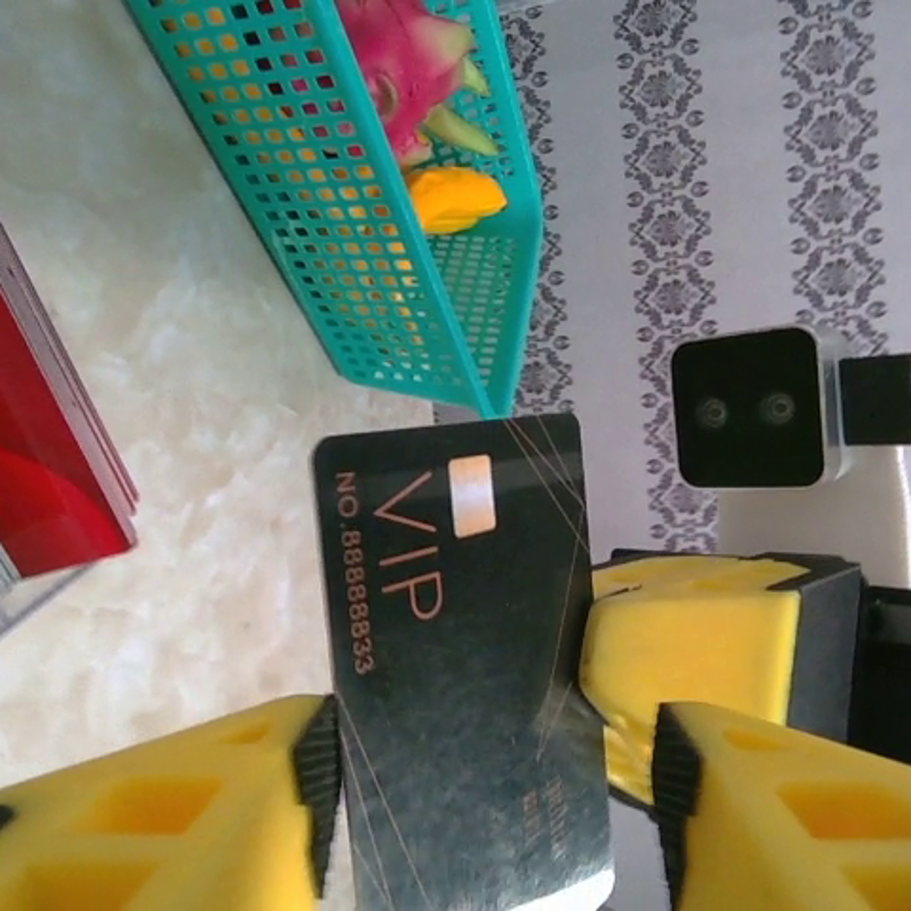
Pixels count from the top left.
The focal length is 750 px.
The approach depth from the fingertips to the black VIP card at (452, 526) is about 1.0 in.
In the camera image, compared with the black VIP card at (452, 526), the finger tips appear lower.
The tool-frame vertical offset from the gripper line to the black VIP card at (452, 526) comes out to 0.6 in up.
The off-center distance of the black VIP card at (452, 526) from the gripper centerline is 0.3 in to the left.
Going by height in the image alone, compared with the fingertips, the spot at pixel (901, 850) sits lower.
